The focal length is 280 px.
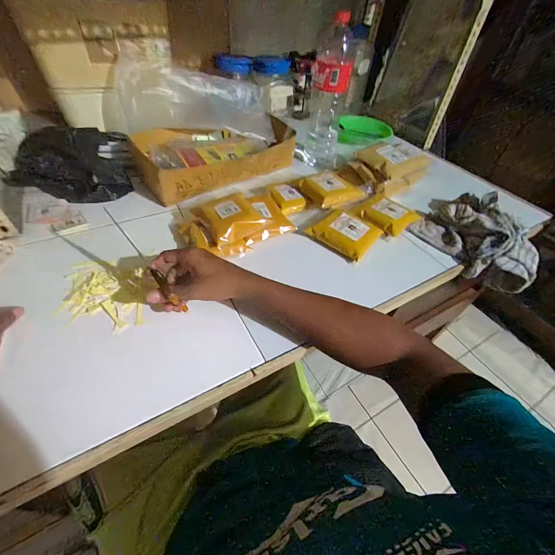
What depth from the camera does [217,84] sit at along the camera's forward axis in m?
0.686

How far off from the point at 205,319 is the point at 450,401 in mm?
329

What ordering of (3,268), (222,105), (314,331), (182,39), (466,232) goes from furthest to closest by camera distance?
(182,39) → (222,105) → (466,232) → (3,268) → (314,331)

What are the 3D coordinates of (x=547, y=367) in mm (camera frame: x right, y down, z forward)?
(1123, 375, 1162)

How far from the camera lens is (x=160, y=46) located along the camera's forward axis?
0.602m

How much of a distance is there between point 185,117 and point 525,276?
80.9 cm

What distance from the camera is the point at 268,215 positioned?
551mm

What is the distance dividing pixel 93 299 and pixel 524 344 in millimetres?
1543

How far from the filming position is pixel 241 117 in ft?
2.377

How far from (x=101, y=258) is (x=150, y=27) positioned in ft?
1.615

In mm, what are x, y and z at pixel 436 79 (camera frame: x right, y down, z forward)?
(479, -595, 841)

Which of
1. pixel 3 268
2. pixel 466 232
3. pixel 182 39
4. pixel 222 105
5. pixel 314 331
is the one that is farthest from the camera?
pixel 182 39

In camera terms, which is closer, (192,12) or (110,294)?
(110,294)

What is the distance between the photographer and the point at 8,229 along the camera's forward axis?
495mm

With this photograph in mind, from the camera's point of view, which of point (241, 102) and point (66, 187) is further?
point (241, 102)

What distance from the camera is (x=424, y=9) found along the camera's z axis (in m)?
0.832

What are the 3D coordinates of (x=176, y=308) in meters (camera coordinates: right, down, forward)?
(-0.151, 0.047, 0.418)

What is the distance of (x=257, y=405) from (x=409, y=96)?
1.061 m

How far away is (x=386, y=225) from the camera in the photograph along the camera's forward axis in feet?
1.906

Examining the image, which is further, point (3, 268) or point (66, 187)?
point (66, 187)

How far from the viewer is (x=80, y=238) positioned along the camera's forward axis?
52.2cm

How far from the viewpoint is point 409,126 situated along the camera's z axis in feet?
3.143

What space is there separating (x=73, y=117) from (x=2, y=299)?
46.0 cm
